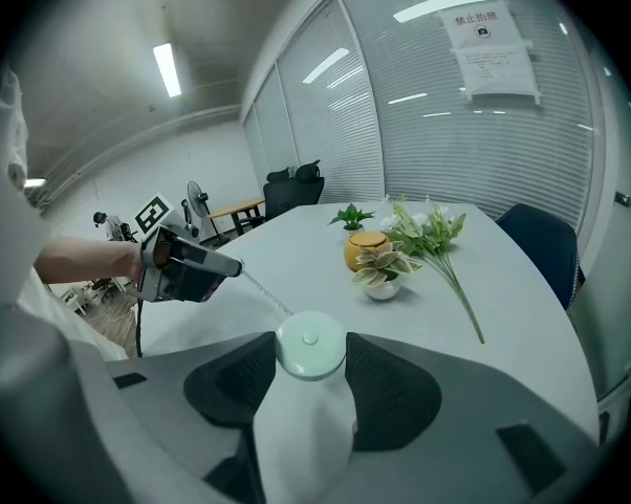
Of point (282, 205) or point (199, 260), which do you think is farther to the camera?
point (282, 205)

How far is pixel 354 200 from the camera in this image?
127.5cm

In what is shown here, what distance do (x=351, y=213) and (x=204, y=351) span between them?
41.4 cm

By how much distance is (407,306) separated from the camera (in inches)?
8.63

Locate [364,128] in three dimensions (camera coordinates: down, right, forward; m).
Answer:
(-0.829, 0.331, 0.891)

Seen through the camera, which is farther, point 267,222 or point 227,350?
point 267,222

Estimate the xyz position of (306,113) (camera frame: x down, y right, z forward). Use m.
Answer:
(-1.329, -0.074, 1.245)

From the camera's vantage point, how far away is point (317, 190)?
114.2 cm

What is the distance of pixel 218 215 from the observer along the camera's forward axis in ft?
5.943

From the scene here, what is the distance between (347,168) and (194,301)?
1313mm

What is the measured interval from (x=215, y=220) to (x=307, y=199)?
315.3 centimetres

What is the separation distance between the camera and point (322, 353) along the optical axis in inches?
3.74

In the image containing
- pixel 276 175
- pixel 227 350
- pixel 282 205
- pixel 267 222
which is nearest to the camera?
pixel 227 350

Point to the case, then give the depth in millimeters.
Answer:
(309, 345), 98 millimeters

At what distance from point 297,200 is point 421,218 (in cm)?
121.5

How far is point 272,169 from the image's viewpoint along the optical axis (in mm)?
2459

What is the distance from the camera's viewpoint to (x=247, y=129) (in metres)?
2.717

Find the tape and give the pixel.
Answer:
(263, 291)

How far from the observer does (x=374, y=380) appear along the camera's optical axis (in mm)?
65
